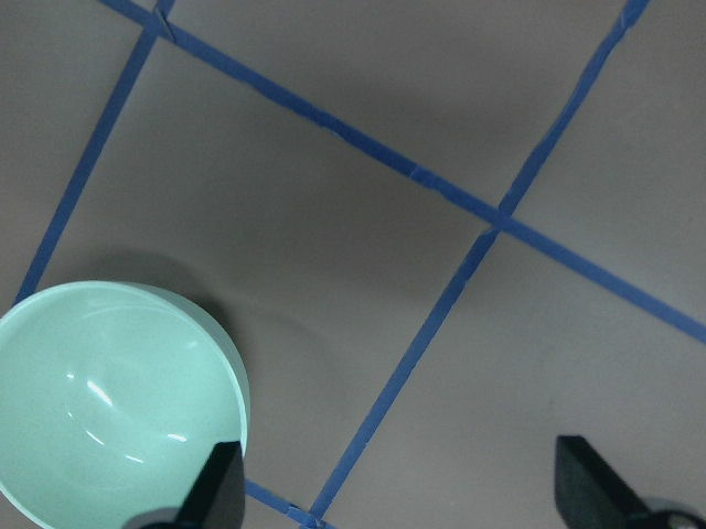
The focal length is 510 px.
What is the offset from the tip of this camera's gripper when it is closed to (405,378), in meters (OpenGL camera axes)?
(0.018, -0.011, -0.154)

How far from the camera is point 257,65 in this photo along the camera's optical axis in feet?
0.960

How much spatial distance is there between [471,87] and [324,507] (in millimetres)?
272

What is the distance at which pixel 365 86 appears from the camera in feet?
0.956

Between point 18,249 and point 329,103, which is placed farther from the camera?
point 18,249

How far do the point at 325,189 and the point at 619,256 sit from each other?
0.575 ft

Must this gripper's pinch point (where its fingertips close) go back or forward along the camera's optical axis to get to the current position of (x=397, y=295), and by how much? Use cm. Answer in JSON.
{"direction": "forward", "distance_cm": 14.7}

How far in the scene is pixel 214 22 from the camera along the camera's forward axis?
0.954ft

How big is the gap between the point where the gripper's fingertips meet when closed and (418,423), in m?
0.164

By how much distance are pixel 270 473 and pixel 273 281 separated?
0.407ft

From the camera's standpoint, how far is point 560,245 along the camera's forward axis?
0.299m

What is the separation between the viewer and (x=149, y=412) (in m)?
0.318

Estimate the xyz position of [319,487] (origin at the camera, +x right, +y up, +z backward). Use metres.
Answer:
(-0.023, -0.141, -0.326)

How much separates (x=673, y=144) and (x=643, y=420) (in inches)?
6.46

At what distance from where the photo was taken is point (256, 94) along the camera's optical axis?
0.967ft

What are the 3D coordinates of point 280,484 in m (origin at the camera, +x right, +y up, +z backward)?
(-0.048, -0.139, -0.327)

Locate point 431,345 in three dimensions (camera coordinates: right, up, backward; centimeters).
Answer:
(4.6, -4.8, -31.1)

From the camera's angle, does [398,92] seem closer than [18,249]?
Yes

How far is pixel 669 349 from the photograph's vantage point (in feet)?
0.995

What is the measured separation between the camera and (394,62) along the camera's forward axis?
0.289 metres

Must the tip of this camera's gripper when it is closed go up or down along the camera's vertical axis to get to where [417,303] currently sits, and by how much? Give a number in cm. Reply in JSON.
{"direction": "up", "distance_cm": 3.5}

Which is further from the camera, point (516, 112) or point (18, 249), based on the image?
point (18, 249)

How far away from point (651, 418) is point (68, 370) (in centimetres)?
35.4

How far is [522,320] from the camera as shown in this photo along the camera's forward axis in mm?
306

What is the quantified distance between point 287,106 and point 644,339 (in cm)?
25.1
